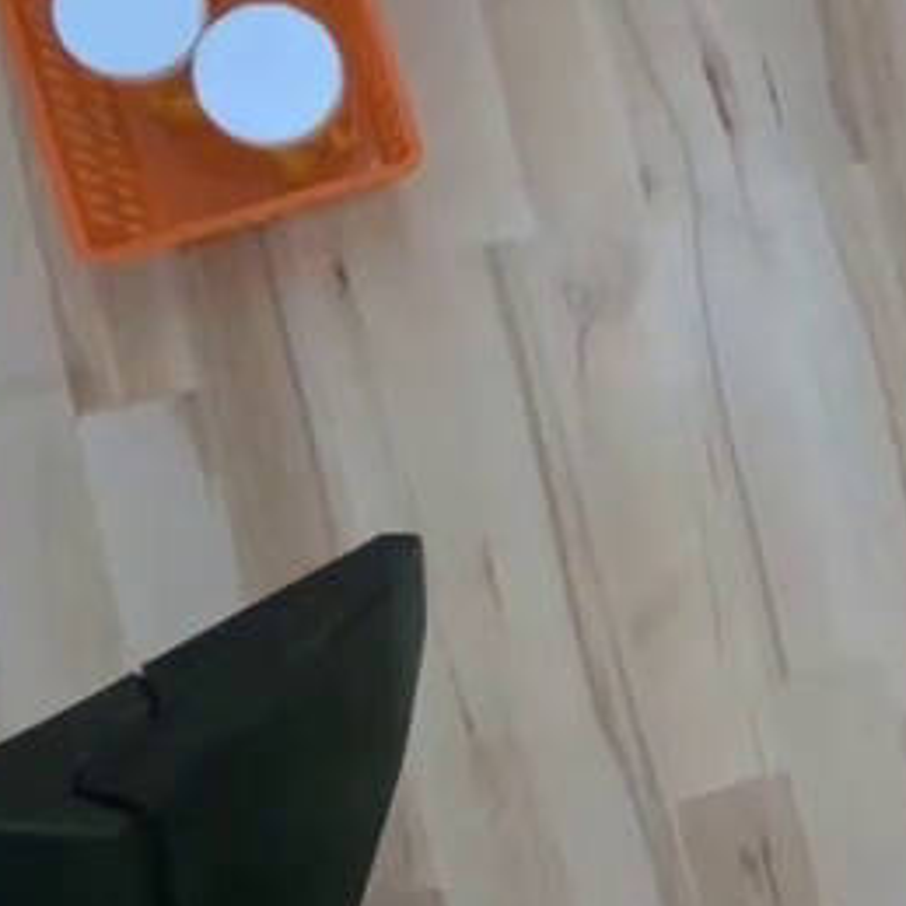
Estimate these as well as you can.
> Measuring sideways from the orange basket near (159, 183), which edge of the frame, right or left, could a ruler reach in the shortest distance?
left
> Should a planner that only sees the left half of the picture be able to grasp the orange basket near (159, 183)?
yes
